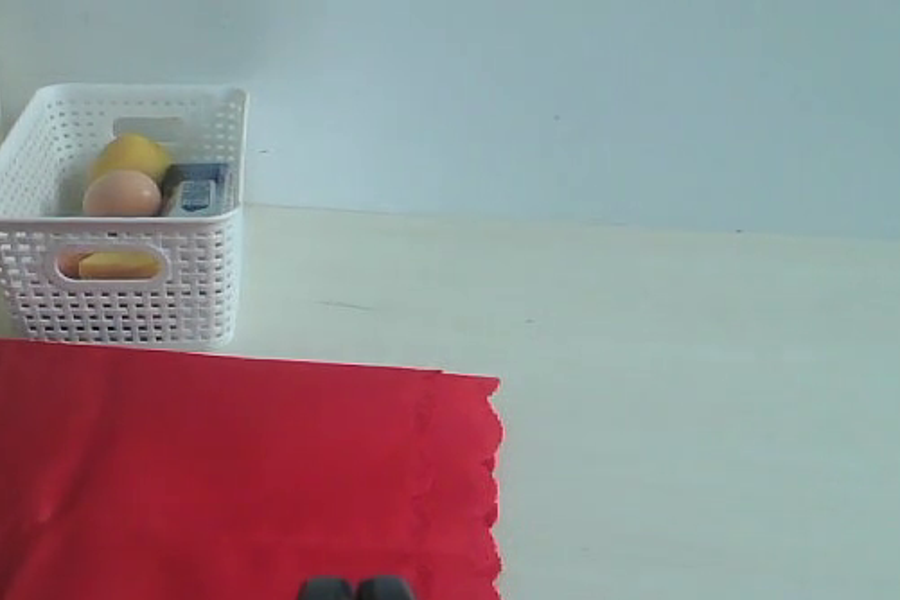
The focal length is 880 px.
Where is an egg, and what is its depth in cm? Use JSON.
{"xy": [119, 193], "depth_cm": 57.7}
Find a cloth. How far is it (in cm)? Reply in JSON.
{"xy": [150, 498], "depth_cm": 41.9}
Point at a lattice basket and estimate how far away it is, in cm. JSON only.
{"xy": [26, 196], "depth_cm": 56.7}
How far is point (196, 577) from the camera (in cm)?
38.2
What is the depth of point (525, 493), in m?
0.436
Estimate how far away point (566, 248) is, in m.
0.639
